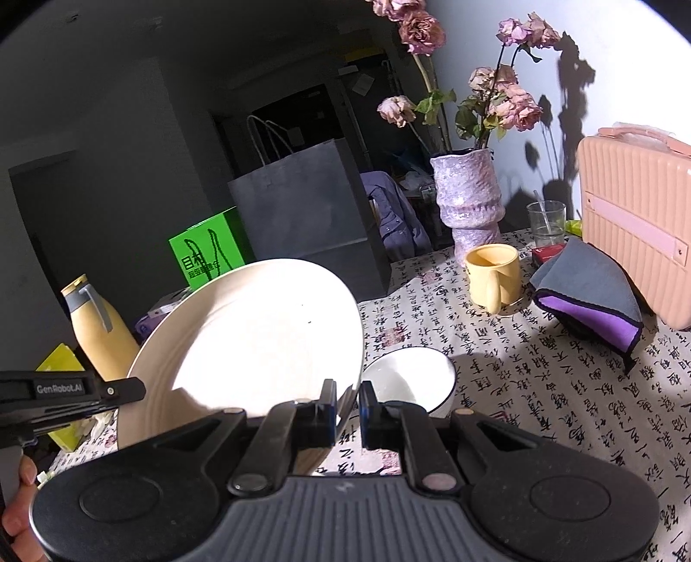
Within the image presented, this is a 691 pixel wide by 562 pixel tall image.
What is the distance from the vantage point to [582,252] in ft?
1.348

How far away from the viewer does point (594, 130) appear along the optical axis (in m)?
0.460

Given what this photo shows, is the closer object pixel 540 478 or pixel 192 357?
pixel 540 478

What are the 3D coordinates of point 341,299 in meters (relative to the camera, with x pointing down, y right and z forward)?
(-0.008, -0.003, 0.187)

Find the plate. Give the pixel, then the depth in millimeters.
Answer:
[254, 346], 216 millimeters

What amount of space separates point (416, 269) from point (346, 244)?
18.8cm

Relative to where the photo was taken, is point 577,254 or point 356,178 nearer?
point 577,254

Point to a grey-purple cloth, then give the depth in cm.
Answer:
[592,298], 34.4 cm

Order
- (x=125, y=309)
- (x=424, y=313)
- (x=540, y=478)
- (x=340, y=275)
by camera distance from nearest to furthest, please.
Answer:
(x=540, y=478) < (x=424, y=313) < (x=340, y=275) < (x=125, y=309)

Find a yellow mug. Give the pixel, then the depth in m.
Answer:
(492, 275), 0.457 m

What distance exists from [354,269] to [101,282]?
364.0 centimetres

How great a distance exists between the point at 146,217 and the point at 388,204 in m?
2.685

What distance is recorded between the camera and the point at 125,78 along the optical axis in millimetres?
2020

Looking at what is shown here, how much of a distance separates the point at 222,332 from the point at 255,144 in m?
4.747

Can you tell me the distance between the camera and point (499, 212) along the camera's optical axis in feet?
1.870

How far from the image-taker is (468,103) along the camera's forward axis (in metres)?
0.449

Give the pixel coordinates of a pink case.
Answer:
(639,224)

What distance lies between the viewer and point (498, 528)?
4.0cm

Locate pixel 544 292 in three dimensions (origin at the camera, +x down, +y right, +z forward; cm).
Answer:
(-3.0, 29.3, 41.0)

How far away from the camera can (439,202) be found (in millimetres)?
618

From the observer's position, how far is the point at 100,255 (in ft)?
9.088
